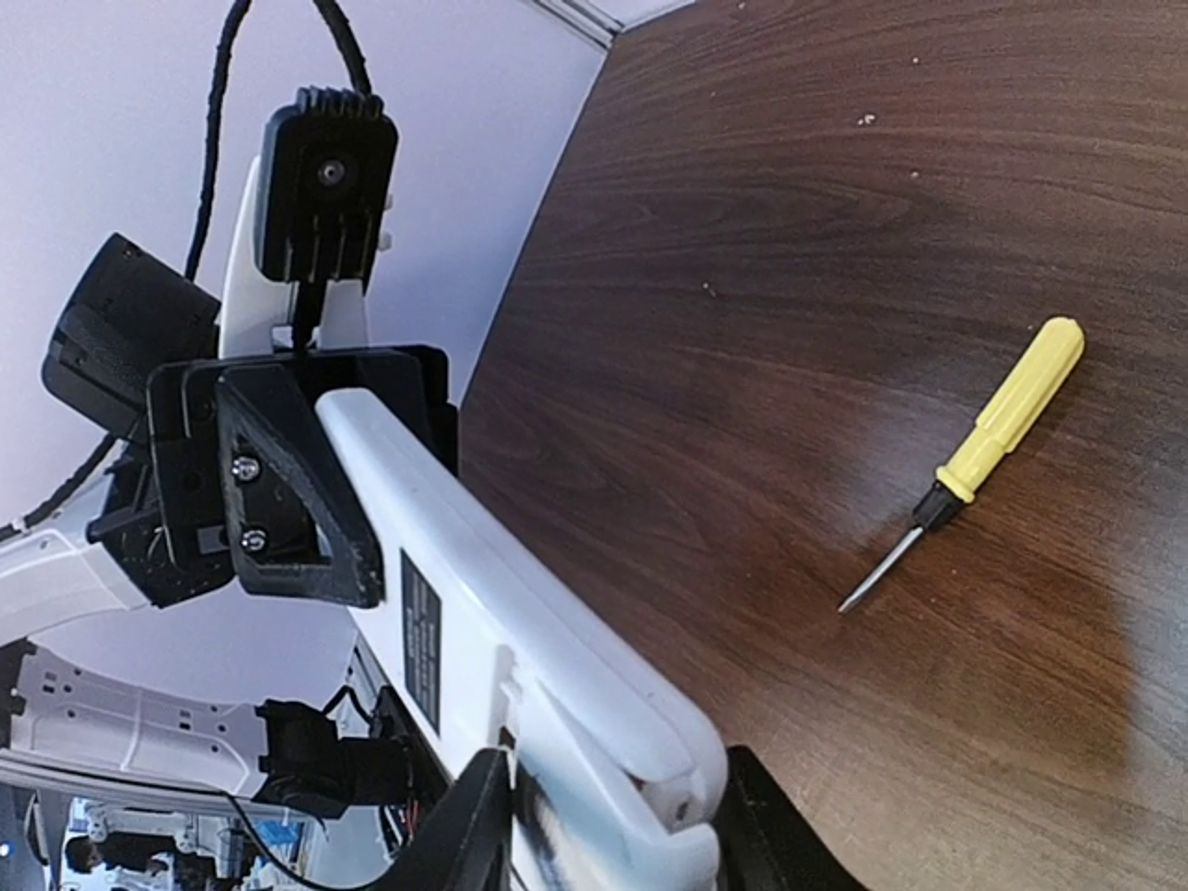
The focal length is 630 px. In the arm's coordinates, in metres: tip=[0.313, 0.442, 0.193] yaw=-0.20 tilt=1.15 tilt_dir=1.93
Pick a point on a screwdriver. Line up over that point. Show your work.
Screwdriver: at (975, 455)
Spot straight below the gripper: (613, 779)
Error right in the picture ≈ 0.026 m
Error up in the picture ≈ 0.094 m
Picture right, in the arm's axes = (cos(yaw), sin(yaw)) = (cos(-0.20), sin(-0.20)) = (0.980, -0.199)
Picture up, in the arm's axes = (-sin(yaw), cos(yaw)) = (0.199, 0.980)
Move = error right * picture right + error up * picture up = 0.026 * (0.980, -0.199) + 0.094 * (0.199, 0.980) = (0.044, 0.087) m
New position = tip + move = (0.313, 0.442) + (0.044, 0.087) = (0.357, 0.529) m
Length of the move = sqrt(0.044^2 + 0.087^2) = 0.097 m
Lined up to begin with (within 0.02 m)? 0.097 >= 0.02, so no
